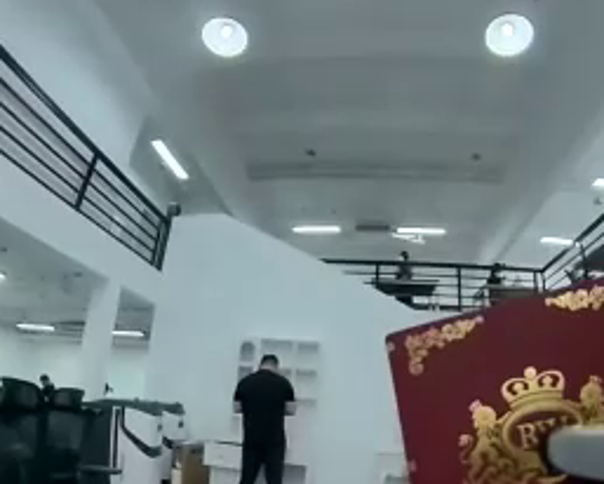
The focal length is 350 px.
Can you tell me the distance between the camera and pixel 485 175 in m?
6.891

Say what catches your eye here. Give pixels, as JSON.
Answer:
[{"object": "gold-crested cover", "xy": [539, 419]}]

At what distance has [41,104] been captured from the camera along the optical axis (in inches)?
121.13

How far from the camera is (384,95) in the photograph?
18.868 ft

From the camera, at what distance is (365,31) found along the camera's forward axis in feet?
15.852

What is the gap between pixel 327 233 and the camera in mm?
9082

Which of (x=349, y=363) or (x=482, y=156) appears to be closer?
(x=349, y=363)

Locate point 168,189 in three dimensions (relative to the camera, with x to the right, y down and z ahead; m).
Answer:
(-2.771, -1.162, 7.416)

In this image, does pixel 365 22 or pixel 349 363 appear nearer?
pixel 349 363

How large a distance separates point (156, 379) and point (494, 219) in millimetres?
7954

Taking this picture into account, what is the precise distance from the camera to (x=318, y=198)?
8286mm

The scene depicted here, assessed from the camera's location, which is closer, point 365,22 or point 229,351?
point 229,351

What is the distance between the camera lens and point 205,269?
4.538 m

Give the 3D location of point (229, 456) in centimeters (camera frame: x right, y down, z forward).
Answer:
(-70.3, 190.6, 278.8)

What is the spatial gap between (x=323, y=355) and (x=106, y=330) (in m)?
2.390

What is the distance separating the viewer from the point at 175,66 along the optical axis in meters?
5.051

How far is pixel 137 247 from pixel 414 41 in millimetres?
4756

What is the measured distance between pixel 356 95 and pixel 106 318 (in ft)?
16.130
